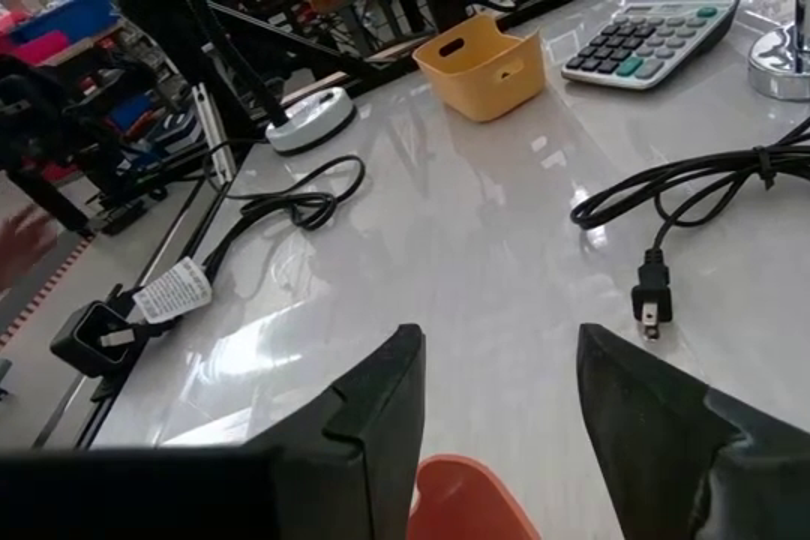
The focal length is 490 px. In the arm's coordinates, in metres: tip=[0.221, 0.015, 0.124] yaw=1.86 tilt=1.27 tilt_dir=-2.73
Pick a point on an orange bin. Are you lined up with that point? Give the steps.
Orange bin: at (467, 507)
Going straight down, the gripper lands: below the image
Gap right in the image ≈ -0.047 m
Gap up in the image ≈ 0.013 m
Image right, in the arm's axes = (cos(yaw), sin(yaw)) = (cos(1.86), sin(1.86)) = (-0.285, 0.958)
Image up, in the arm's axes = (-sin(yaw), cos(yaw)) = (-0.958, -0.285)
Move = gap right × image right + gap up × image up = -0.047 × (-0.285, 0.958) + 0.013 × (-0.958, -0.285) = (0.001, -0.049) m
Target = tip + move = (0.221, 0.015) + (0.001, -0.049) = (0.222, -0.034) m
Length of the move = √(0.001² + (-0.049)²) = 0.049 m
Lined up (within 0.02 m)? 0.049 ≥ 0.02, so no
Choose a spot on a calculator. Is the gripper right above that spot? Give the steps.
Calculator: at (660, 32)
Going straight down, the gripper lands: below the image
Gap right in the image ≈ 0.144 m
Gap up in the image ≈ 0.415 m
Image right, in the arm's axes = (cos(yaw), sin(yaw)) = (cos(1.86), sin(1.86)) = (-0.285, 0.958)
Image up, in the arm's axes = (-sin(yaw), cos(yaw)) = (-0.958, -0.285)
Move = gap right × image right + gap up × image up = 0.144 × (-0.285, 0.958) + 0.415 × (-0.958, -0.285) = (-0.439, 0.020) m
Target = tip + move = (0.221, 0.015) + (-0.439, 0.020) = (-0.218, 0.035) m
Length of the move = √((-0.439)² + 0.020²) = 0.439 m
Lined up (within 0.02 m)? 0.439 ≥ 0.02, so no
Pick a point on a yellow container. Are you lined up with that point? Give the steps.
Yellow container: at (483, 68)
Going straight down, the gripper lands: below the image
Gap right in the image ≈ -0.017 m
Gap up in the image ≈ 0.399 m
Image right, in the arm's axes = (cos(yaw), sin(yaw)) = (cos(1.86), sin(1.86)) = (-0.285, 0.958)
Image up, in the arm's axes = (-sin(yaw), cos(yaw)) = (-0.958, -0.285)
Move = gap right × image right + gap up × image up = -0.017 × (-0.285, 0.958) + 0.399 × (-0.958, -0.285) = (-0.377, -0.130) m
Target = tip + move = (0.221, 0.015) + (-0.377, -0.130) = (-0.156, -0.115) m
Length of the move = √((-0.377)² + (-0.130)²) = 0.399 m
Lined up (within 0.02 m)? 0.399 ≥ 0.02, so no
